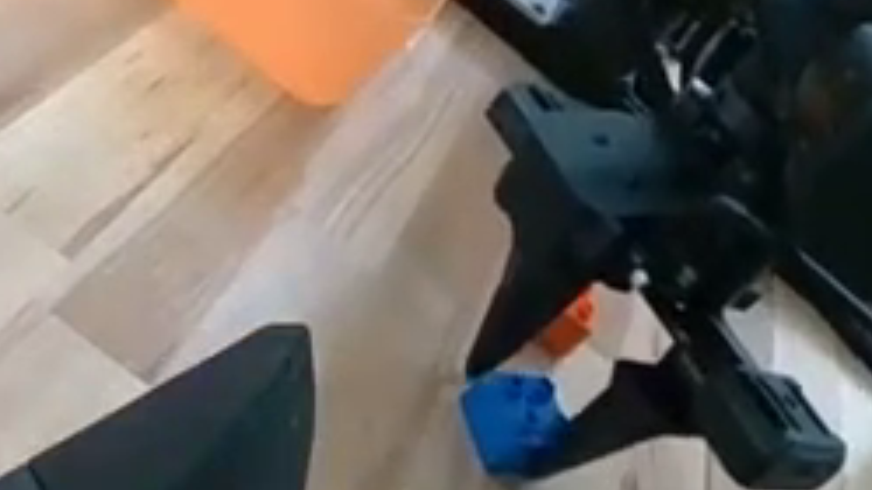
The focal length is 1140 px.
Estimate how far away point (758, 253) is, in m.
0.365
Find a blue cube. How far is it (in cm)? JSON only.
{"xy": [509, 407], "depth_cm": 42.4}
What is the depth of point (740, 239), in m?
0.362
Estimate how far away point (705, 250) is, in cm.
36.2
